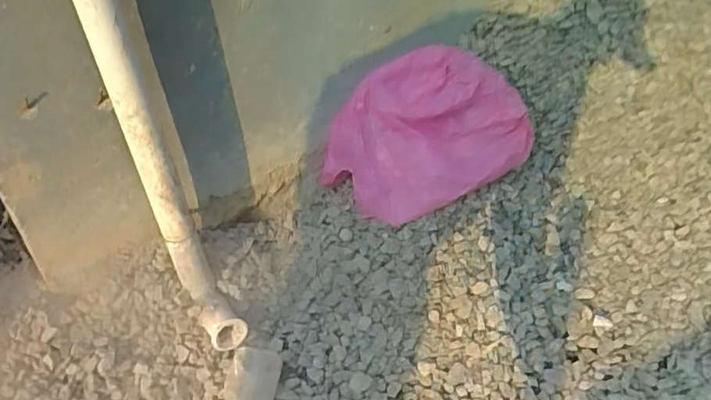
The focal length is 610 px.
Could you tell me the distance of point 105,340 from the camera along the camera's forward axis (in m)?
1.162

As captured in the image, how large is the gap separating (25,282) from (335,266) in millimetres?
601

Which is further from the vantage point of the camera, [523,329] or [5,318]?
[523,329]

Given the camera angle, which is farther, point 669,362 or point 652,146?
point 652,146

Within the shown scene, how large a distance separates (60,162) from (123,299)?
305 mm

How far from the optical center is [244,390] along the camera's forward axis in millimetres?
1175

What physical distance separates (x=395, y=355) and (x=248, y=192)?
0.449 metres

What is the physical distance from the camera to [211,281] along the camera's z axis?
4.075ft

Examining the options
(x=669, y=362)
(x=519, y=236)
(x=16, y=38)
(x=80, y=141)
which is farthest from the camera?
(x=519, y=236)

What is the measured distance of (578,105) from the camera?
1.383 metres

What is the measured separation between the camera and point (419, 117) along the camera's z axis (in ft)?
4.218

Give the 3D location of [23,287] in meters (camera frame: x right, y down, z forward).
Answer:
(-0.605, 0.160, 1.107)

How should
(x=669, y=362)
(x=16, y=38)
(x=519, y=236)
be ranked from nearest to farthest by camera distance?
1. (x=16, y=38)
2. (x=669, y=362)
3. (x=519, y=236)

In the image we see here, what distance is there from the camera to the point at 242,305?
125.5 centimetres

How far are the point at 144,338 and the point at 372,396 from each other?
1.481 feet

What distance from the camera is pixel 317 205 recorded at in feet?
4.560

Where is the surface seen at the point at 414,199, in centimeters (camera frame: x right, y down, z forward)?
(12.6, -0.1, 129.8)

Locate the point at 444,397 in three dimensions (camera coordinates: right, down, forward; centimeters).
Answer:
(16.9, 37.3, 115.0)

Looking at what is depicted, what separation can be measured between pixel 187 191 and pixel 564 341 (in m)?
0.808

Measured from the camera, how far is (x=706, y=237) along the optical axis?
4.343 feet

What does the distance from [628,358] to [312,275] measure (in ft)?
2.148

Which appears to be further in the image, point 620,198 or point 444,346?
point 620,198

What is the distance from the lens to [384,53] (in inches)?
49.23
